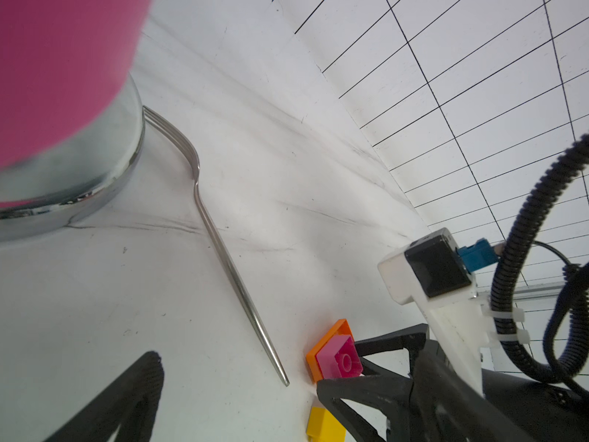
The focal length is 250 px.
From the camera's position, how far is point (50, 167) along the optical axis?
0.375ft

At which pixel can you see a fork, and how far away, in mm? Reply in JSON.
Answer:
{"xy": [226, 259], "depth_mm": 191}

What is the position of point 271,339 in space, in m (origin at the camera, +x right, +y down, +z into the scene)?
(-0.019, 0.091, 0.203)

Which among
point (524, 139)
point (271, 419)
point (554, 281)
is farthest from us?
point (554, 281)

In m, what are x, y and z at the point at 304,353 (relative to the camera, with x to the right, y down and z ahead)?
(0.009, 0.112, 0.225)

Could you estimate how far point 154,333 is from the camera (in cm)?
14.3

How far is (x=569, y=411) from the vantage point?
0.135m

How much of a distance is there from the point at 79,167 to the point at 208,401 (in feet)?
0.479

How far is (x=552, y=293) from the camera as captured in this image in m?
0.733

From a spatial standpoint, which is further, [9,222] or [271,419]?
[271,419]

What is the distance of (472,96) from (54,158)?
0.583 m

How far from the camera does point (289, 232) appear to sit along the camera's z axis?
260mm

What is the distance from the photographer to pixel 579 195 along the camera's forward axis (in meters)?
0.540

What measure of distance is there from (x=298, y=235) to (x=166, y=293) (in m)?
0.145

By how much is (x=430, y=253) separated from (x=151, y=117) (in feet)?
0.679

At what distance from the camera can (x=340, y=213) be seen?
355mm

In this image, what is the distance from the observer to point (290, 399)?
0.654 ft
